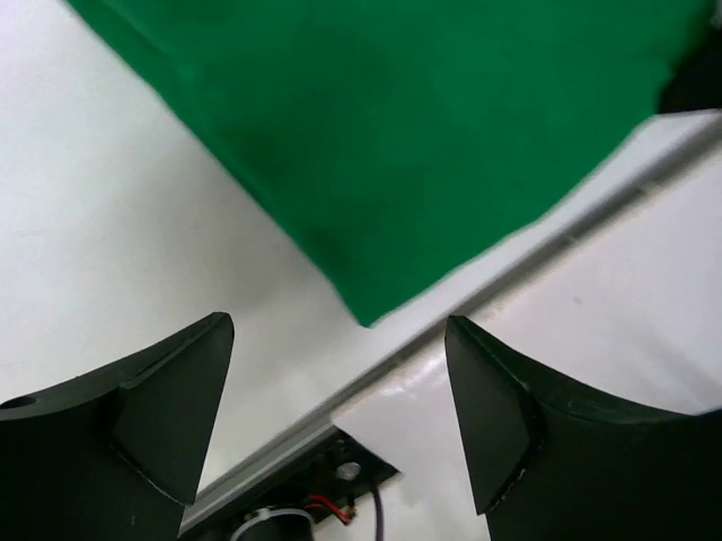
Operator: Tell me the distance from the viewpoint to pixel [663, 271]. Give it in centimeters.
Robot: 34 centimetres
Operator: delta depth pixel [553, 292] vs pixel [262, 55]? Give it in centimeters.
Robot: 14 centimetres
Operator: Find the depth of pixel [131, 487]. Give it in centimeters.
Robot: 9 centimetres
